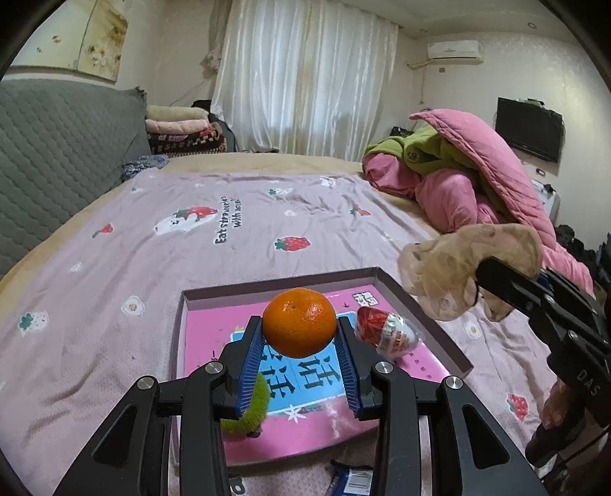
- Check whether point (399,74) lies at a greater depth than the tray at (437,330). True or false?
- True
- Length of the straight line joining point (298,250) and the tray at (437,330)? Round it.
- It's about 29 cm.
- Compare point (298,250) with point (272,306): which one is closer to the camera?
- Point (272,306) sits closer.
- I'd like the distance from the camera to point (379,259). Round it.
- 45 cm from the camera.
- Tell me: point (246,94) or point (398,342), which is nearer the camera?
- Pretty sure it's point (398,342).
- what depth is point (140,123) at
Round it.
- Approximately 112 cm.
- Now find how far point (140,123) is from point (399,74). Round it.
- Close to 314 cm.
